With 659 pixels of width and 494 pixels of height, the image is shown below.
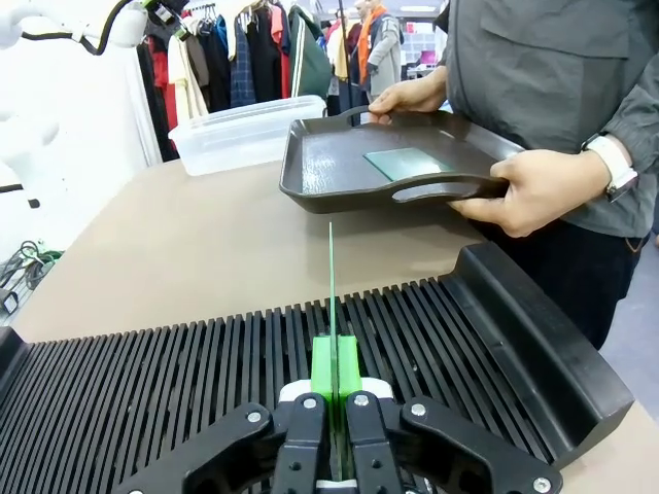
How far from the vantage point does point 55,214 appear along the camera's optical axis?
753 millimetres

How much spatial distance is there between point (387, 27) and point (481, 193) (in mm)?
3087

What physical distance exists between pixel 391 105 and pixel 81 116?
1772 millimetres

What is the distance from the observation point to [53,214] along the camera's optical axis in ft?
2.454

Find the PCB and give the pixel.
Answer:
[332, 279]

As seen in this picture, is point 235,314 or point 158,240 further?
point 158,240

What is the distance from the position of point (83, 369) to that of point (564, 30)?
565mm

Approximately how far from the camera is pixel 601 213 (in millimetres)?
356

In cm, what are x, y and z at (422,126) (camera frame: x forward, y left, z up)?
(60.9, -16.1, 22.7)

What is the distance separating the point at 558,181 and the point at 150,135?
2.252 metres

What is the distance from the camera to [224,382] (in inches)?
8.98

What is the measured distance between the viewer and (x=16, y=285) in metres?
0.665

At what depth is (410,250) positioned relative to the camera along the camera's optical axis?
14.90 inches

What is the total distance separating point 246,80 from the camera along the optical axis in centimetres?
169.2

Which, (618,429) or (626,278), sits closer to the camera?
(618,429)

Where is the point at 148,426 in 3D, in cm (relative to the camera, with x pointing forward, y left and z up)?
(19.7, 11.4, -10.7)

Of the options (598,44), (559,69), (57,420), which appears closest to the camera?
(57,420)

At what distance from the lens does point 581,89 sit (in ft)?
1.018
